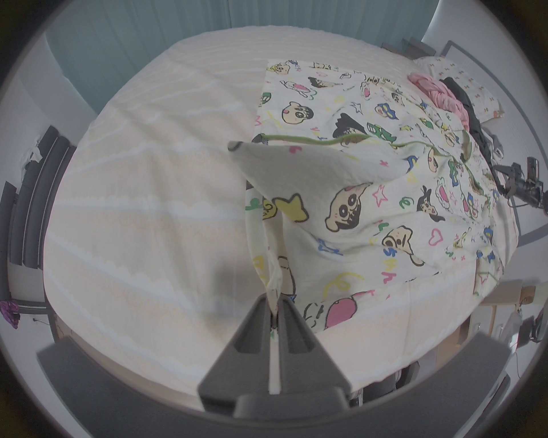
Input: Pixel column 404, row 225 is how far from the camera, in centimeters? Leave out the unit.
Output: 11.1
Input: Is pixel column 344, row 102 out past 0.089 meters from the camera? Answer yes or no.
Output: Yes.
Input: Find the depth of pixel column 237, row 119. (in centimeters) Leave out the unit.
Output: 15.9
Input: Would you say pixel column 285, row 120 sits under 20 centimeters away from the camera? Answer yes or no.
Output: Yes.
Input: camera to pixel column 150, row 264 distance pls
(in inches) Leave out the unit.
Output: 4.3
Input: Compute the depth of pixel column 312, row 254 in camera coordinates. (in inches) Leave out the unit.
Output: 4.2
